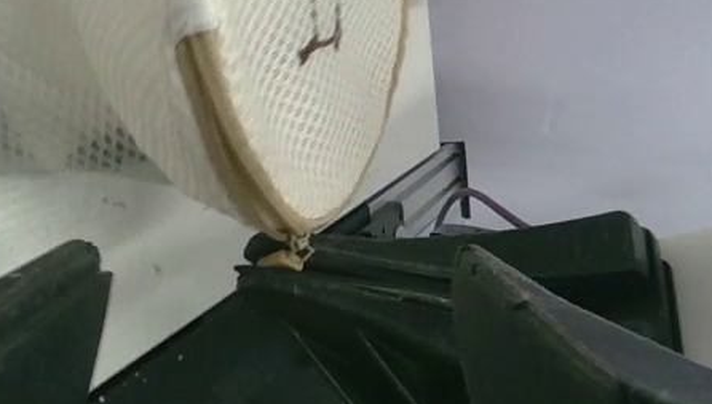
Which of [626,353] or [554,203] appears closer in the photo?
[626,353]

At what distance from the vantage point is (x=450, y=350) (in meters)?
0.209

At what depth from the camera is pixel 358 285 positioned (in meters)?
0.216

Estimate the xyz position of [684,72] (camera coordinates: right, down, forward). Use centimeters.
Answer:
(31.4, -12.5, 68.6)

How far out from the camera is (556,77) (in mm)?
735

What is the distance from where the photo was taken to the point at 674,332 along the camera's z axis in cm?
21.8

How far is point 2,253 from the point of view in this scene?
10.45 inches

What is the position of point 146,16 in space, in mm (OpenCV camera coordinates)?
(-52, -46, 166)

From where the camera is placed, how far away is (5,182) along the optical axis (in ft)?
0.870

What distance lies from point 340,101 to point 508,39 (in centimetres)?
55.9

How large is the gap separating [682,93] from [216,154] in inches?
24.83

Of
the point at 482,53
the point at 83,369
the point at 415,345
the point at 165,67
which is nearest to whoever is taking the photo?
the point at 83,369

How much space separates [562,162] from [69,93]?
0.626 metres

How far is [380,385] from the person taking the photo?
23.5cm

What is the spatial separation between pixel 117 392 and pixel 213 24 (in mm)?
228

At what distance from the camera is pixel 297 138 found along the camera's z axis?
20.1 cm

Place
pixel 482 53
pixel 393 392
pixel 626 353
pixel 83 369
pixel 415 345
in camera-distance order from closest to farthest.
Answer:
pixel 626 353 → pixel 83 369 → pixel 415 345 → pixel 393 392 → pixel 482 53

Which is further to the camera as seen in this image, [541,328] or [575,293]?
[575,293]

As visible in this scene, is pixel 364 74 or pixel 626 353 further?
pixel 364 74

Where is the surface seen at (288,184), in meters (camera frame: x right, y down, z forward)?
(-0.020, -0.005, 0.198)

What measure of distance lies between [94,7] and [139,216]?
0.174 metres

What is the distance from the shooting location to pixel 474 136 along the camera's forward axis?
31.12 inches

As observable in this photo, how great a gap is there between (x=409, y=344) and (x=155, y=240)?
0.182m
